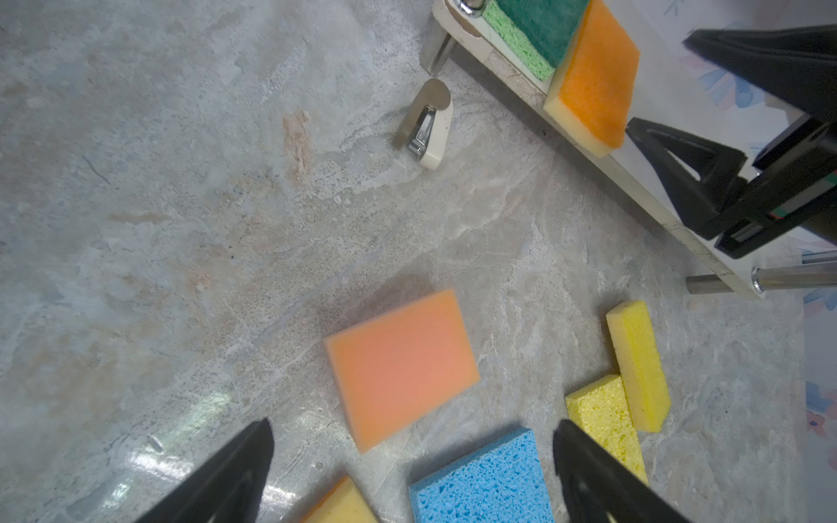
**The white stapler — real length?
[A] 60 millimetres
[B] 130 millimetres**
A

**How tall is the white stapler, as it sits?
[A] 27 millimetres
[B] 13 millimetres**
A

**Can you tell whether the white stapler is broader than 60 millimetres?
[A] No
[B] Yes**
A

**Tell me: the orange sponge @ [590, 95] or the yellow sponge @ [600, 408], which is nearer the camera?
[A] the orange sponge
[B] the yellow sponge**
A

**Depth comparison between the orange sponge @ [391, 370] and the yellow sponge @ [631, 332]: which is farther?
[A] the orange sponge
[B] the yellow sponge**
B

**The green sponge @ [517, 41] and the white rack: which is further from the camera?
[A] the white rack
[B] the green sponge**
A

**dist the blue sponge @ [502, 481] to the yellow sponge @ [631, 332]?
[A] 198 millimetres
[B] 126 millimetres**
A

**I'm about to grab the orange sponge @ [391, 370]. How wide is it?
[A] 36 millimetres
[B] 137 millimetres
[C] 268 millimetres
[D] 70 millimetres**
D

